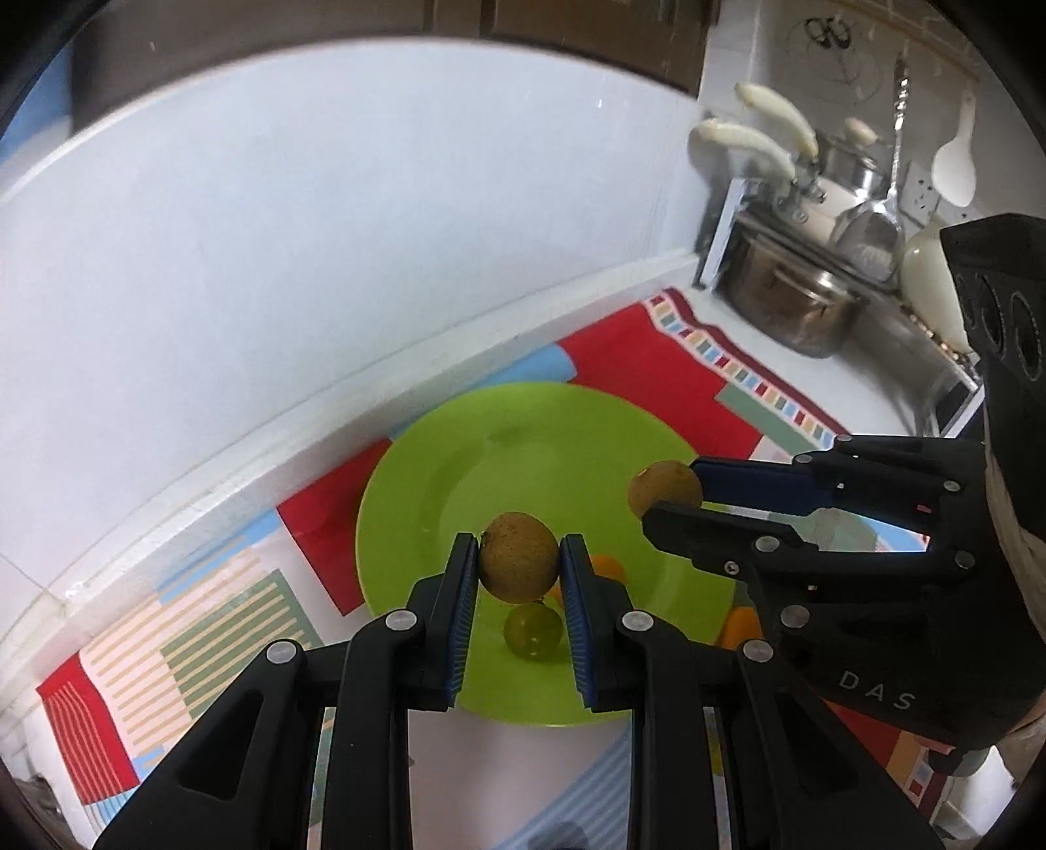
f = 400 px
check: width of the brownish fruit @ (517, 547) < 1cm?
nope
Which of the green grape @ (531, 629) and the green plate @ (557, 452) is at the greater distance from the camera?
the green plate
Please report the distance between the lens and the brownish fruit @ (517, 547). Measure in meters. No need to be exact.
0.11m
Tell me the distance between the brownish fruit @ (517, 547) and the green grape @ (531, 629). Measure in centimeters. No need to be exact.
8cm
